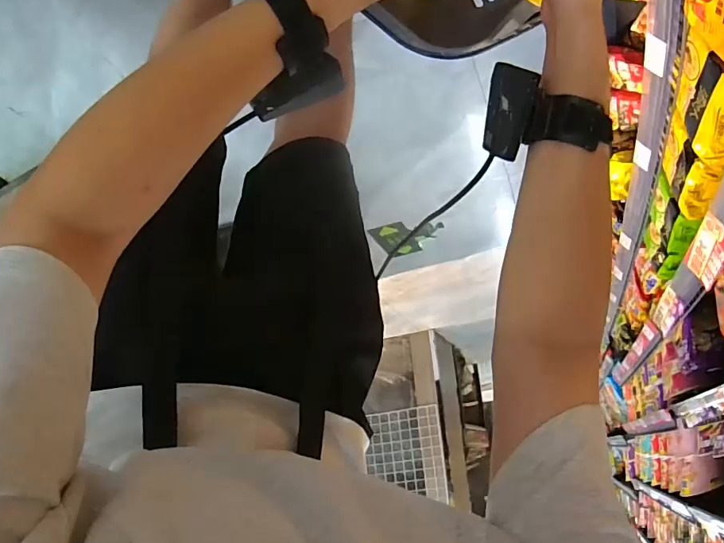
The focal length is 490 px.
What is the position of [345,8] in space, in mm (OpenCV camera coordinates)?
(-11, -166, 278)

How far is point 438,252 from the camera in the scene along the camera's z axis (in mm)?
2273

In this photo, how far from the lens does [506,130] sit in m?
0.333

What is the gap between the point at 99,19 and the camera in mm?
888

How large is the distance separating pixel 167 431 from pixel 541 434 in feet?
0.975

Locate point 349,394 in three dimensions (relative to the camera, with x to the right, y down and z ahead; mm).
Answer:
(-13, 131, 509)

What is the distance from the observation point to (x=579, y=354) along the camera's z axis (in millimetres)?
304

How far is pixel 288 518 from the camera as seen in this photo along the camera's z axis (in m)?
0.235

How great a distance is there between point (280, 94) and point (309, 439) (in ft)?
1.032

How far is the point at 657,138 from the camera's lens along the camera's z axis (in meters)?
0.833

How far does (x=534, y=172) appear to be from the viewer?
1.141ft

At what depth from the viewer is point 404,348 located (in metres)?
3.619

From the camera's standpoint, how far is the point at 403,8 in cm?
60.0

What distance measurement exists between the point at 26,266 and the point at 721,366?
1.322 m

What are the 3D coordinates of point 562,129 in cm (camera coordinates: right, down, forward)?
(14.6, -10.0, 32.3)
